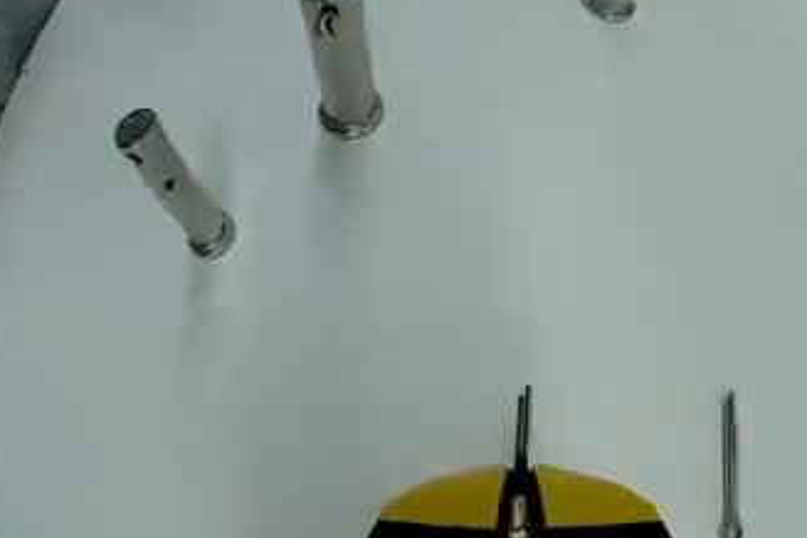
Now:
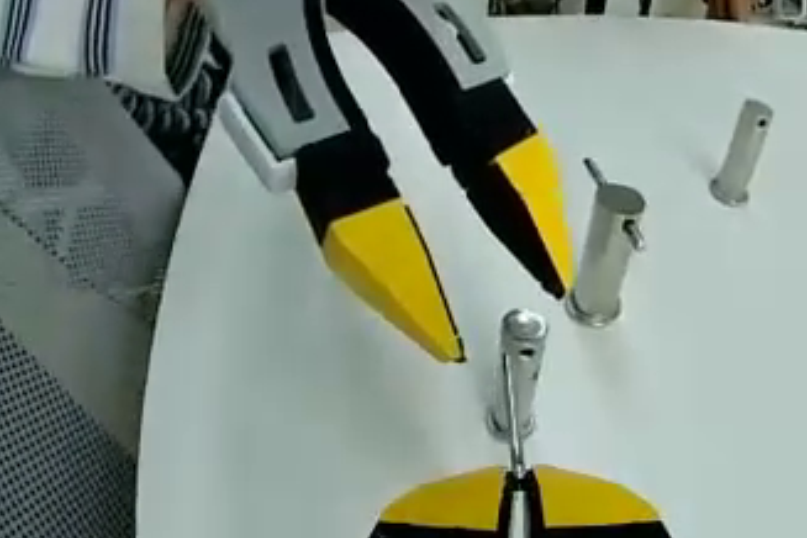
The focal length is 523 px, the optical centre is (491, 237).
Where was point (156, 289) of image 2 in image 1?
[15, 94]
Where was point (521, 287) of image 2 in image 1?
[286, 82]
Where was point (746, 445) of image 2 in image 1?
[471, 320]
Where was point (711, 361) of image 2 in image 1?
[472, 199]
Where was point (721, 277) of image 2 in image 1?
[541, 98]
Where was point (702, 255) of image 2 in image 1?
[528, 67]
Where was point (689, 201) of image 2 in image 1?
[548, 4]
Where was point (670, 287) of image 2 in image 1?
[461, 99]
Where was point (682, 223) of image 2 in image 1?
[522, 27]
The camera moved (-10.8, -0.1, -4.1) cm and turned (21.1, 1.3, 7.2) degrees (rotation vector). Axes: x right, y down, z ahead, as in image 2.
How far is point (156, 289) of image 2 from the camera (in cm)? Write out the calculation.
In image 1: (15, 94)
Lens distortion: too large to triangulate
Estimated depth ~ 25.2 cm
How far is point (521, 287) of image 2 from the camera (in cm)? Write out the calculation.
In image 1: (286, 82)
Lens distortion: too large to triangulate
Estimated depth ~ 24.7 cm
